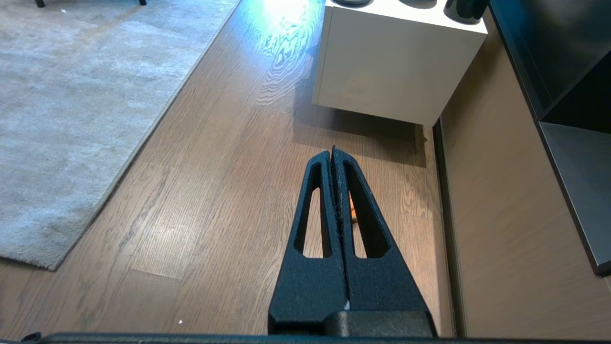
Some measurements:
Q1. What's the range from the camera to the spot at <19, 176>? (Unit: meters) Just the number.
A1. 0.82

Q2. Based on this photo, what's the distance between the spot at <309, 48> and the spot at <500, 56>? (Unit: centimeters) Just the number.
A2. 80

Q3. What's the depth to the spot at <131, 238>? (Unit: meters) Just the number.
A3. 0.75

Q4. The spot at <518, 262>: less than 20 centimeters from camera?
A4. Nope

